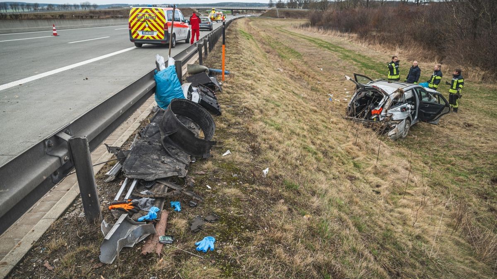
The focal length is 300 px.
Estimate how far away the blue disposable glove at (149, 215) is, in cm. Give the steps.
Edges: (140, 221), (157, 207)
Physical size ≈ 24.2 cm
Size in pixels = √((157 − 140)² + (221 − 207)²) = 22 px
Depth = focal length × physical size / size in pixels = 300 × 24.2 / 22 = 330.0 cm
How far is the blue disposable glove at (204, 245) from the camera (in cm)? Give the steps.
Edges: (195, 243), (214, 243)
Physical size ≈ 19.7 cm
Size in pixels = 214 − 195 = 19 px
Depth = focal length × physical size / size in pixels = 300 × 19.7 / 19 = 311.1 cm
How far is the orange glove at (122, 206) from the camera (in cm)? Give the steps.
Edges: (108, 206), (139, 208)
Physical size ≈ 33.9 cm
Size in pixels = √((139 − 108)² + (208 − 206)²) = 31 px
Depth = focal length × physical size / size in pixels = 300 × 33.9 / 31 = 328.1 cm
